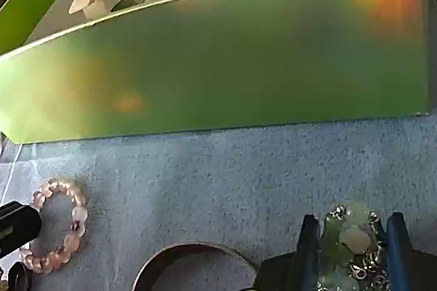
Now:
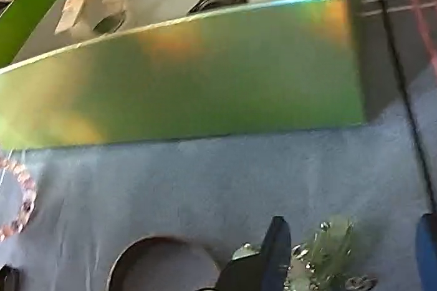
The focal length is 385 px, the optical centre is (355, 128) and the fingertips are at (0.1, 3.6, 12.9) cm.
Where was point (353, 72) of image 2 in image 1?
[420, 50]
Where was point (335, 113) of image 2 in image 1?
[397, 99]
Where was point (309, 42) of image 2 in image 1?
[365, 15]
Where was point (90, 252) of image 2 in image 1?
[109, 260]
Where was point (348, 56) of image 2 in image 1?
[413, 31]
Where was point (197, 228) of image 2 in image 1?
[235, 234]
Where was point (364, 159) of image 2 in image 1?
[428, 153]
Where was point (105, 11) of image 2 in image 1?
out of view
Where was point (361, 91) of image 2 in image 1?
[427, 74]
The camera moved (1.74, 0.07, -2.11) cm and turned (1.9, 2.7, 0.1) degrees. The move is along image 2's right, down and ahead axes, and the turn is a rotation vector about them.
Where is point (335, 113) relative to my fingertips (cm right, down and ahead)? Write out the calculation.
Same point in image 1: (397, 99)
Lens distortion: small
Without the rotation = (397, 99) rotated by (-1.9, -2.7, -0.1) degrees = (379, 112)
Disparity in x = 379 - 335 = 44 px
Pixels from centre = 379 - 355 = 24 px
Depth = (focal length × move right - pixels from centre × move ahead) / disparity = (385 × 1.74 - 24 × (-2.11)) / 44 = (669.9 - (-50.64)) / 44 = 720.54 / 44 = 16.4 cm
Right of the camera = (x - centre x) × depth / focal length = (335 - 355) × 16.4 / 385 = -0.9 cm
Down from the camera = (y - centre y) × depth / focal length = (113 - 128) × 16.4 / 385 = -0.6 cm
From the fingertips = (right, down, depth) - fingertips = (-0.9, -0.6, 16.4) - (0.1, 3.6, 12.9) = (-1.0, -4.2, 3.5) cm
Between the fingers? no
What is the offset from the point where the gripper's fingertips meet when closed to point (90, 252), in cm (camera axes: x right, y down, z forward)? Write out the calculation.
Same point in image 1: (109, 260)
Lens distortion: too large to triangulate
Depth ≈ 15.2 cm
Right of the camera ≈ -13.3 cm
Down from the camera ≈ 6.2 cm
From the fingertips = (right, down, depth) - fingertips = (-13.3, 6.2, 15.2) - (0.1, 3.6, 12.9) = (-13.4, 2.6, 2.3) cm
Between the fingers? no
